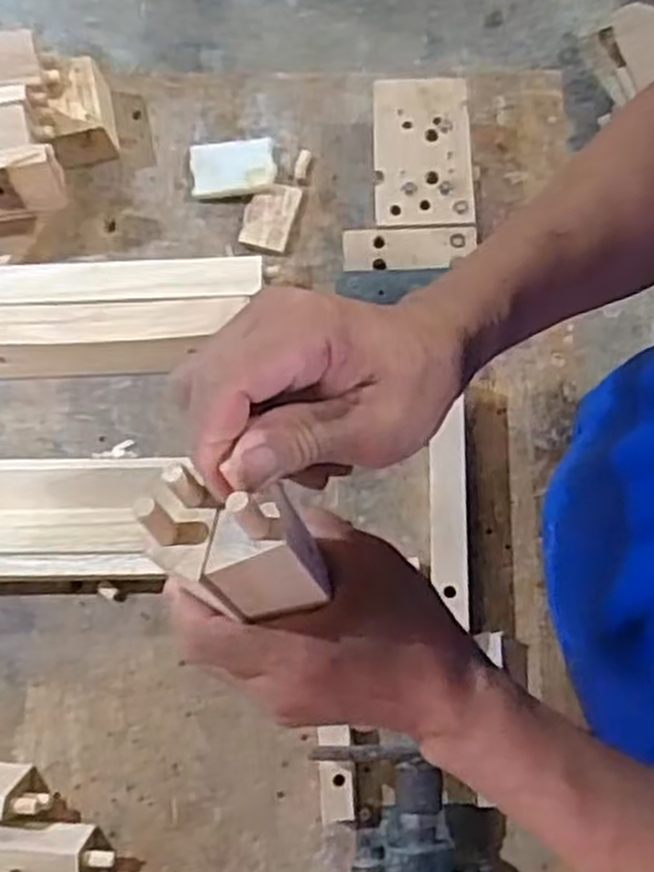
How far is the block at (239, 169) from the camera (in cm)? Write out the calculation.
Edges: (190, 174), (277, 165)
Actual span ≈ 7.8 cm
Span in pixels = √((277 − 190)² + (174 − 165)²) = 87 px
Focal length ≈ 870 px
Distance = focal length × actual span / span in pixels = 870 × 7.8 / 87 = 78.0 cm
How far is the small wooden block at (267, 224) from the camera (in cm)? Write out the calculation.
Edges: (281, 184), (263, 254)
Actual span ≈ 6.4 cm
Span in pixels = √((281 − 263)² + (254 − 184)²) = 72 px
Distance = focal length × actual span / span in pixels = 870 × 6.4 / 72 = 77.3 cm
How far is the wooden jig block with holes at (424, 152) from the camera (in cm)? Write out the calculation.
Edges: (424, 78), (424, 227)
Actual span ≈ 12.5 cm
Span in pixels = 227 − 78 = 149 px
Distance = focal length × actual span / span in pixels = 870 × 12.5 / 149 = 73.0 cm
